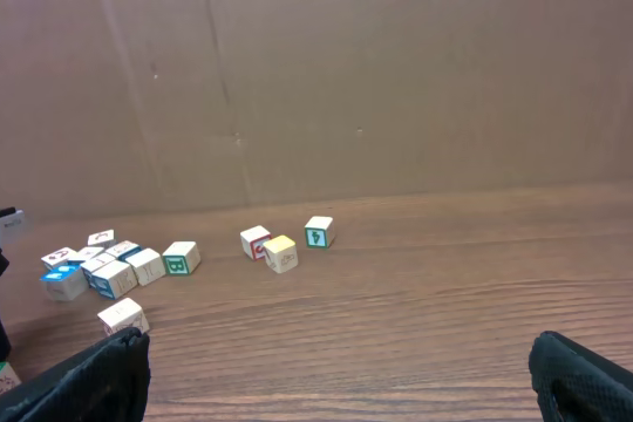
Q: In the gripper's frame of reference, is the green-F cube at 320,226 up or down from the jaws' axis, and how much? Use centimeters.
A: 15.0 centimeters down.
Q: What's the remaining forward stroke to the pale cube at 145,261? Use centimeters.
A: Approximately 30.6 centimeters.
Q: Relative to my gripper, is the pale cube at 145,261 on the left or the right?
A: Left.
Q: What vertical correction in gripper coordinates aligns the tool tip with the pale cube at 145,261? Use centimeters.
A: 17.0 centimeters down.
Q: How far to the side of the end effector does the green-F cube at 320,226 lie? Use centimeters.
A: 3.9 centimeters to the left.
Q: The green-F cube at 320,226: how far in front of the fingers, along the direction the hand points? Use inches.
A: Approximately 14.1 inches.
